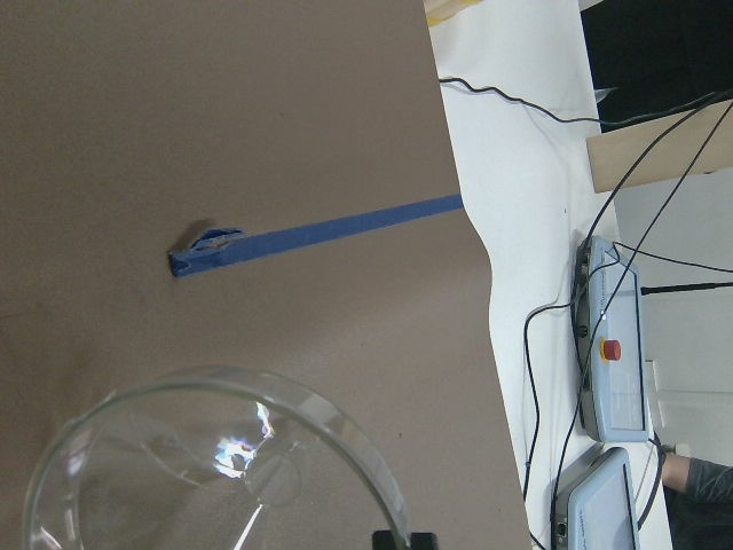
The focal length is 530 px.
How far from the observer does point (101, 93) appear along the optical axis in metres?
0.194

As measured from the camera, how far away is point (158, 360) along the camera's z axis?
20.0 centimetres

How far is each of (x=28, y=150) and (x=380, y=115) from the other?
0.190 m

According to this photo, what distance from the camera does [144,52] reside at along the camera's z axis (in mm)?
208

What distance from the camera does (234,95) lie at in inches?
9.36

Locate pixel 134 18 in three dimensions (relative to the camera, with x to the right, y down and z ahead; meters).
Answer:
(-0.090, -0.101, 0.207)

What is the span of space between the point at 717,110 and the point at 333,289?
29.31 inches

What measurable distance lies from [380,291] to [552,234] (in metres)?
0.513

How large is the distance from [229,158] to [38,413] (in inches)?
4.83

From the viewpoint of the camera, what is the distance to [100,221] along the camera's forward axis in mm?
190

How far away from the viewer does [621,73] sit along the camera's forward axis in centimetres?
118.6

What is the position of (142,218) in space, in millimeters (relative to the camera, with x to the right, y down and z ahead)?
(-85, -22, 201)

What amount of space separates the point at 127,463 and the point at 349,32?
9.62 inches

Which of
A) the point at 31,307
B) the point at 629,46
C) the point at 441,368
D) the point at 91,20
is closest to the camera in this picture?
the point at 31,307

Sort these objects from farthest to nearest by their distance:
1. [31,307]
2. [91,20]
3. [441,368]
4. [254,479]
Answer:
[441,368], [254,479], [91,20], [31,307]

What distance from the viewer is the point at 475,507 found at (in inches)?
13.58

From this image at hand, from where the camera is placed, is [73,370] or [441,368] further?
[441,368]

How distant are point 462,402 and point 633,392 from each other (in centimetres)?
61.6

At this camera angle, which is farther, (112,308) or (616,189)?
(616,189)

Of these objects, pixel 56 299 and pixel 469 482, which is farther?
pixel 469 482

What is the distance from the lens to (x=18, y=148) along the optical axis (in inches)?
6.80

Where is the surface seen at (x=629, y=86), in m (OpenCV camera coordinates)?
(0.588, -0.427, 1.187)

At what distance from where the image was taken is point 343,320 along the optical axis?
0.273m
